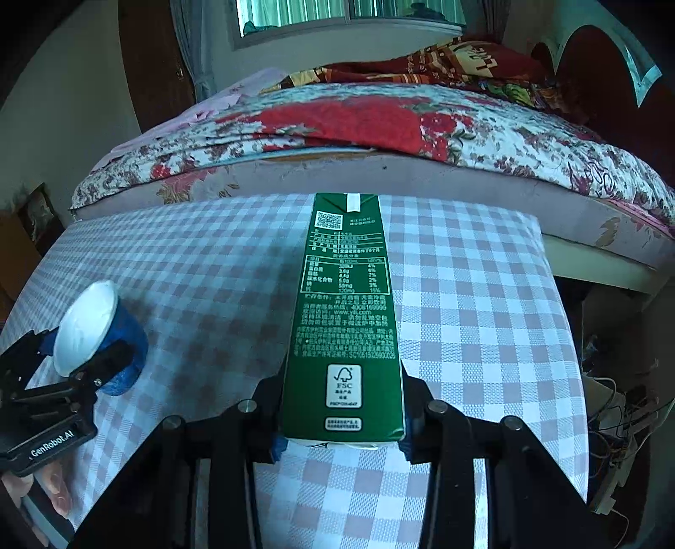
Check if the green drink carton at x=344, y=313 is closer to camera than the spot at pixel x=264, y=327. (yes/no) Yes.
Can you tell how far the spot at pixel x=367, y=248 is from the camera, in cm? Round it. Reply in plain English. Relative to the camera, the spot at pixel x=367, y=248 sits at a depth of 11 centimeters.
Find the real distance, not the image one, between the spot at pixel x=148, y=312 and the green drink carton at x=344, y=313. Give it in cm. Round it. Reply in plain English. The segment joining the spot at pixel x=148, y=312 and the green drink carton at x=344, y=313 has a length of 23 centimeters.
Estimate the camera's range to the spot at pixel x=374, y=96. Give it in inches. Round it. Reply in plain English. Along the camera's viewing axis, the spot at pixel x=374, y=96 is 16 inches out.
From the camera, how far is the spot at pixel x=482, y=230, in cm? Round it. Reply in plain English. The distance from the camera to the spot at pixel x=482, y=230 is 24 centimeters.
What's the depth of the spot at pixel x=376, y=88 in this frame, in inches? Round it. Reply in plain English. The spot at pixel x=376, y=88 lies at roughly 21 inches from the camera.
